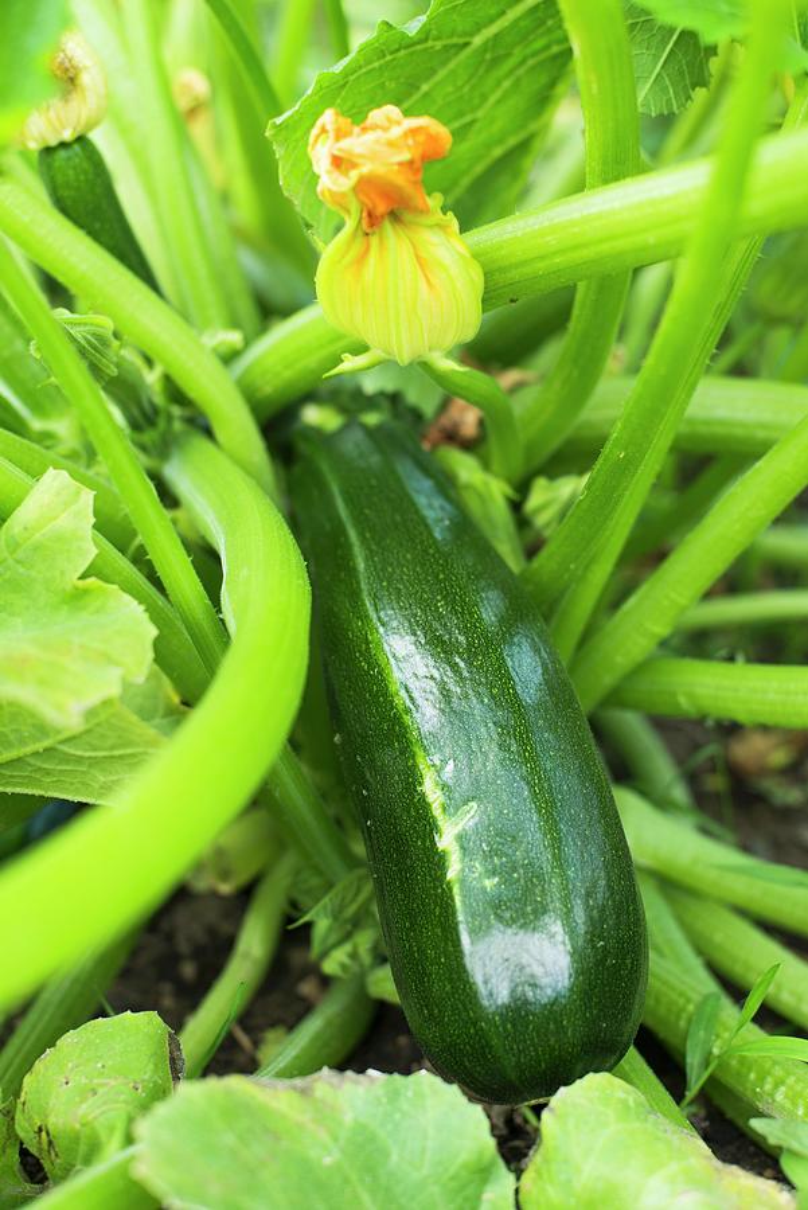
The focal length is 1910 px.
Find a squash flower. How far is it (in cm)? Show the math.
Location: (390, 239)
Edge pixels: (369, 113), (417, 358)
Apparent size = √((417 - 369)² + (358 - 113)²) = 250 px
Real size ≈ 7.0 cm
Distance = focal length · real size / apparent size = 1910 · 7.0 / 250 = 53.5 cm
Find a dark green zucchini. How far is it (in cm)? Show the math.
Location: (471, 779)
Edge pixels: (358, 424), (562, 1080)
Apparent size = √((562 - 358)² + (1080 - 424)²) = 687 px
Real size ≈ 19.9 cm
Distance = focal length · real size / apparent size = 1910 · 19.9 / 687 = 55.3 cm
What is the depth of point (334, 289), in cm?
54.3
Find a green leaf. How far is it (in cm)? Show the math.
Location: (94, 1089)
Edge pixels: (32, 1151), (163, 1022)
Apparent size = √((163 - 32)² + (1151 - 1022)²) = 184 px
Real size ≈ 5.0 cm
Distance = focal length · real size / apparent size = 1910 · 5.0 / 184 = 51.9 cm
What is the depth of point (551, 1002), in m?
0.525
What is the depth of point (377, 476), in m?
0.666
